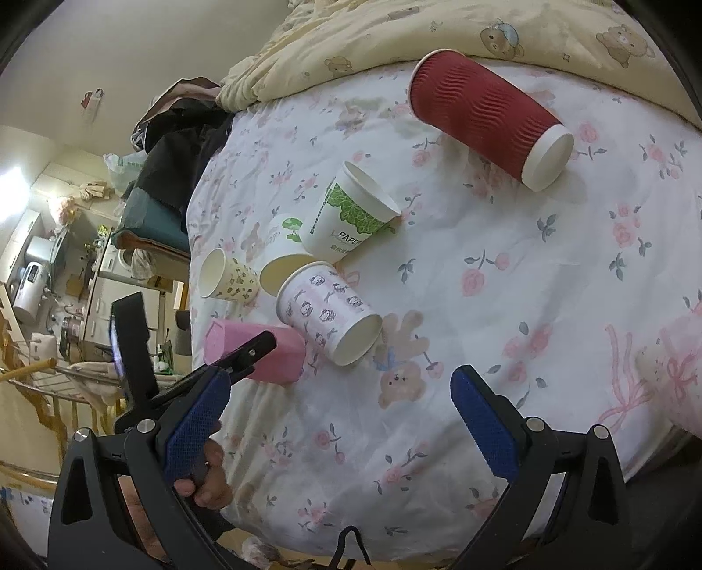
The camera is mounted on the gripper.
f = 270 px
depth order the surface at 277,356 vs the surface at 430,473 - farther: surface at 277,356
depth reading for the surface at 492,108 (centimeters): 13.5
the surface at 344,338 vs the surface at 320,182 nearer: surface at 344,338
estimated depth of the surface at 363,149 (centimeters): 31.0
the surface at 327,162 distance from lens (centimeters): 35.0
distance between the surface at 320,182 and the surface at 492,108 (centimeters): 25.1
